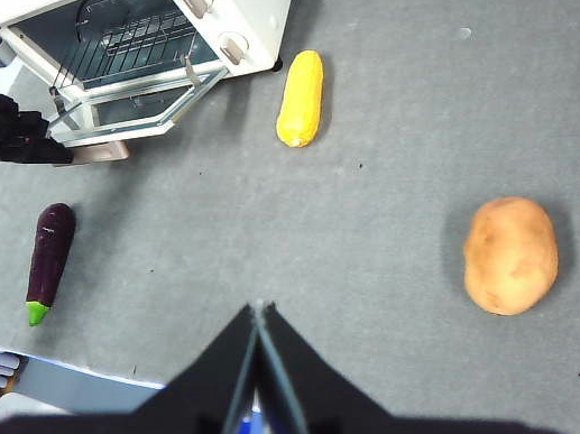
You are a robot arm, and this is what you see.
- gap fingertips the potato at pixel (511, 255): 29.1 cm
